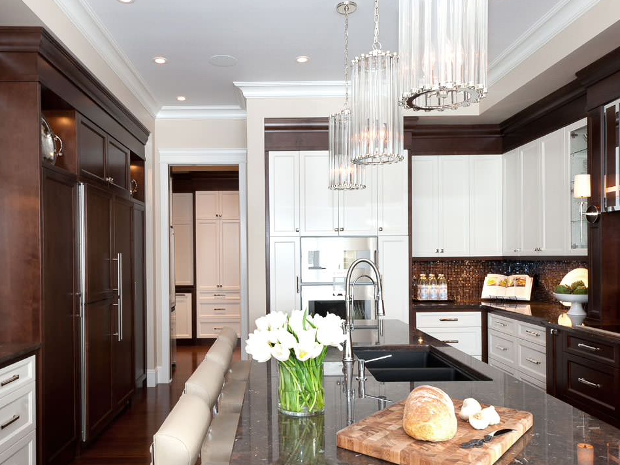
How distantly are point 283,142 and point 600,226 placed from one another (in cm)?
267

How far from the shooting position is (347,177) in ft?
10.3

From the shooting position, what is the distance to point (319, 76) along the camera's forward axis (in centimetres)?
481

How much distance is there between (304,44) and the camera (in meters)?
4.08

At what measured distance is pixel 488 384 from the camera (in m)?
1.88

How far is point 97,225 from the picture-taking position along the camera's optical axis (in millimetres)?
3976

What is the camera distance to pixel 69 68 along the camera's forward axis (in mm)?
3340

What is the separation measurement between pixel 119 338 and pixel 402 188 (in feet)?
9.57

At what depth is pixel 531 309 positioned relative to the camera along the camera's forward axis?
470cm

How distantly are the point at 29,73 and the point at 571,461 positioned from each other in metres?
3.16

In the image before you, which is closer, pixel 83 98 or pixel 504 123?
pixel 83 98

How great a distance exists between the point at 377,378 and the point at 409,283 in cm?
276

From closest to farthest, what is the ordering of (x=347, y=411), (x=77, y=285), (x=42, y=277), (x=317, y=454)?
(x=317, y=454) < (x=347, y=411) < (x=42, y=277) < (x=77, y=285)

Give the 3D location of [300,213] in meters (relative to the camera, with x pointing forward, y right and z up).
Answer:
(4.96, -0.10, 0.17)

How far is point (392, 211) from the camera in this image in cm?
507

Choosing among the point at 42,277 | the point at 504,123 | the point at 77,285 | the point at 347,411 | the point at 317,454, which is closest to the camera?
the point at 317,454

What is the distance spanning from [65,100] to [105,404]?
2.29 m

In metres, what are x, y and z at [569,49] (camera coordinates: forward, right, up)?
(3.65, 1.68, 1.18)

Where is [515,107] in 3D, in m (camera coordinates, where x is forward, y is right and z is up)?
(4.99, 1.84, 1.12)

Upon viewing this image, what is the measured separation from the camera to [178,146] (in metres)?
5.76

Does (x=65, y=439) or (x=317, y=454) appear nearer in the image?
(x=317, y=454)

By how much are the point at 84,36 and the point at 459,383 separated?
3237 millimetres

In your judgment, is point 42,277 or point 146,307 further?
point 146,307
